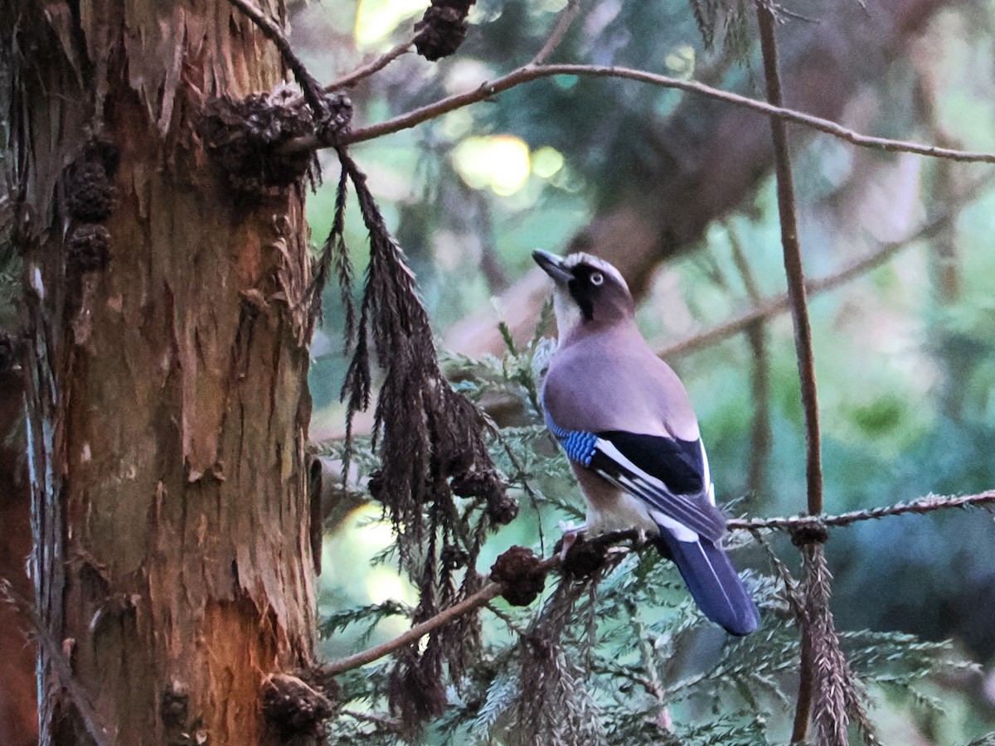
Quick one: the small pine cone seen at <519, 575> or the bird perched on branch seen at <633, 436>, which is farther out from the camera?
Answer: The bird perched on branch
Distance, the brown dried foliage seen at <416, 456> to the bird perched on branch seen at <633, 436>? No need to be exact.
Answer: 8 inches
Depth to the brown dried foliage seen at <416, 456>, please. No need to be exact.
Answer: 42 inches
